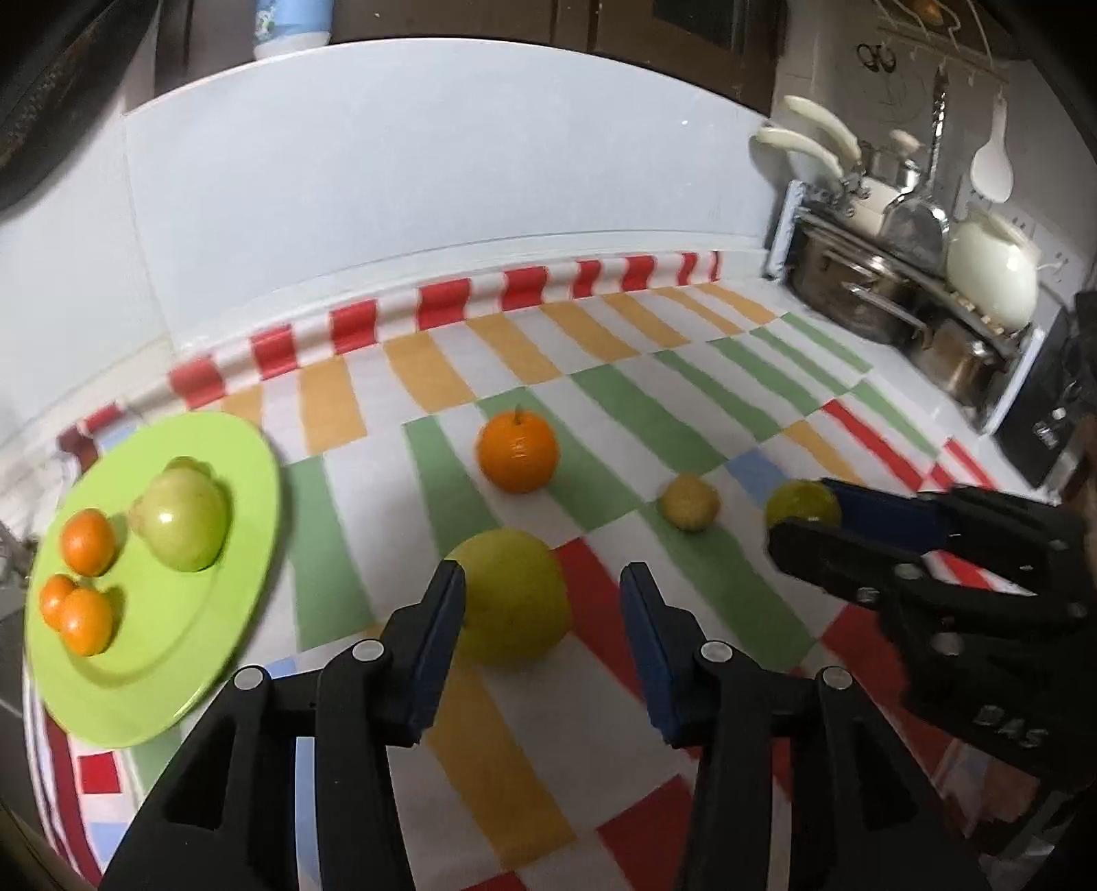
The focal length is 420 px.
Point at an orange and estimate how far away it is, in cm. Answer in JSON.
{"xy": [518, 453], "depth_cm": 19.2}
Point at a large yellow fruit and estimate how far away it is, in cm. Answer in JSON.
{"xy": [511, 597], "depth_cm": 11.9}
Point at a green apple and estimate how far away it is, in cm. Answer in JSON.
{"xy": [186, 528], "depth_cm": 13.6}
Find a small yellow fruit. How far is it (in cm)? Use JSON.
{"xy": [690, 504], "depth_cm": 18.4}
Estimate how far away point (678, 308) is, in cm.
38.9
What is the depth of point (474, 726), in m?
0.13
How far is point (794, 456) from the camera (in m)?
0.24
